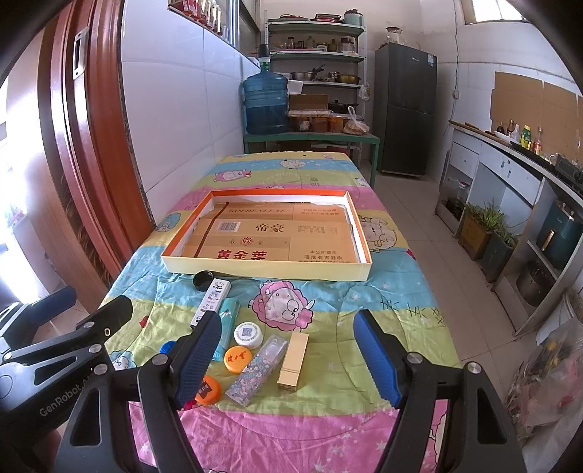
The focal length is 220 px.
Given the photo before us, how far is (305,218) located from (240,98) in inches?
41.36

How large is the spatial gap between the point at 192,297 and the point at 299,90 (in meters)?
1.582

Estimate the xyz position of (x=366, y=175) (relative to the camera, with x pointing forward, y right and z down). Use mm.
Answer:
(2017, 765, -778)

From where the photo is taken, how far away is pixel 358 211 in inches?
17.32

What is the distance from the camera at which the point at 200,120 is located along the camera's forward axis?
594mm

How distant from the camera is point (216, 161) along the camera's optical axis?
782mm

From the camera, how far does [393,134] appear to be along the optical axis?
181.5 cm

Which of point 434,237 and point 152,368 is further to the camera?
point 434,237

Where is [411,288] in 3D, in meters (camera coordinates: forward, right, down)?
(0.276, 0.169, 0.047)

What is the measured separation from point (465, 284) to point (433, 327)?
1036 millimetres

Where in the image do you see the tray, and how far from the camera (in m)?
(266, 270), 0.288 m

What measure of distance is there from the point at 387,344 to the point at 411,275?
25.6 cm

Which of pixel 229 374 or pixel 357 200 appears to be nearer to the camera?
pixel 229 374

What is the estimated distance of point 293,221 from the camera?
395 mm

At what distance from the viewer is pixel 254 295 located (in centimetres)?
27.8

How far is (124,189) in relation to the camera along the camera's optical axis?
321mm

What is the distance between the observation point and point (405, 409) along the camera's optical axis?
0.049 metres

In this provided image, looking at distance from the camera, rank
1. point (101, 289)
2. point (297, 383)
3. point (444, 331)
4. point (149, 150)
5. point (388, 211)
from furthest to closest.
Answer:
1. point (388, 211)
2. point (101, 289)
3. point (149, 150)
4. point (444, 331)
5. point (297, 383)
